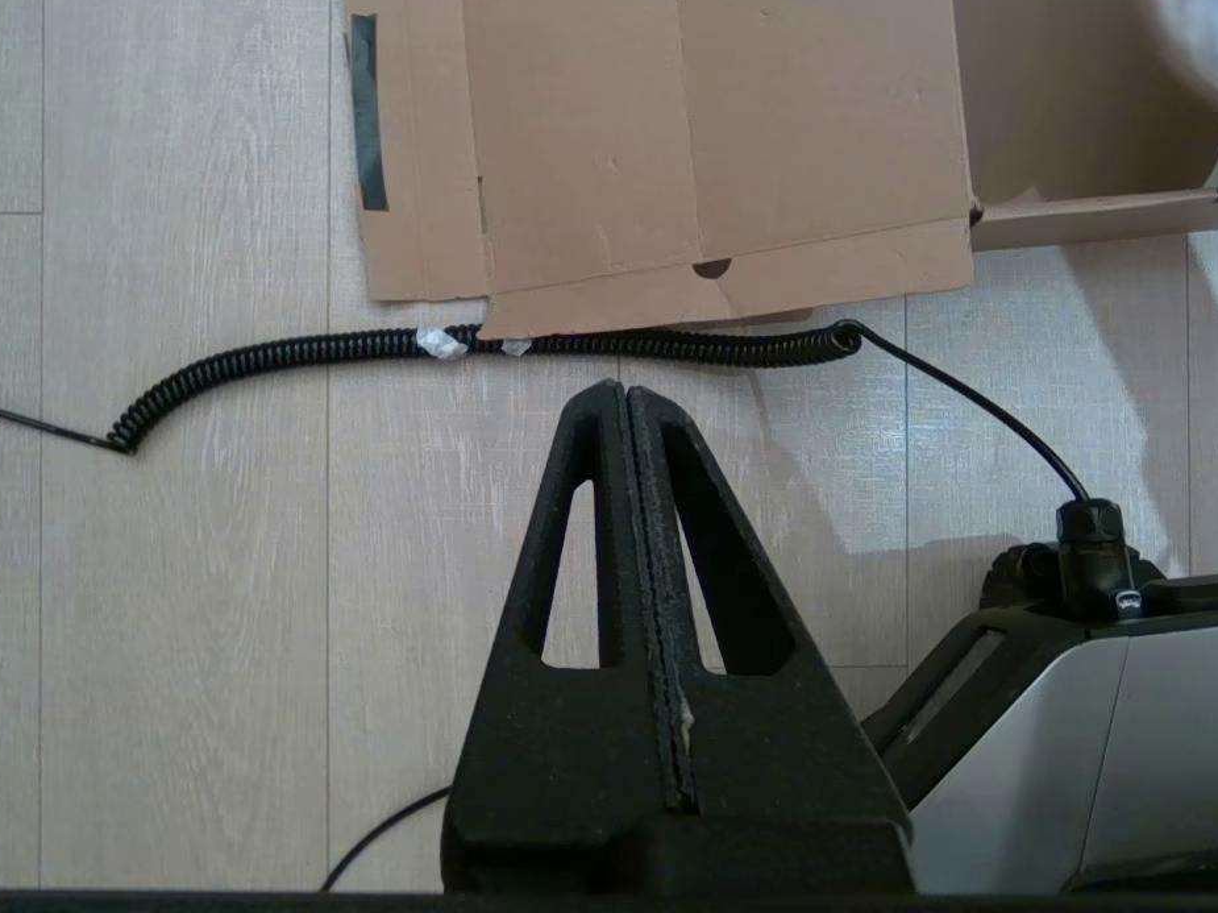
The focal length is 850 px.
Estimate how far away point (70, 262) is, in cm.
59.2
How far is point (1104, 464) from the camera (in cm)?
59.1
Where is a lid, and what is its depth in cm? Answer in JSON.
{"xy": [707, 123], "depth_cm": 53.4}
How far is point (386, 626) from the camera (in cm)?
59.2
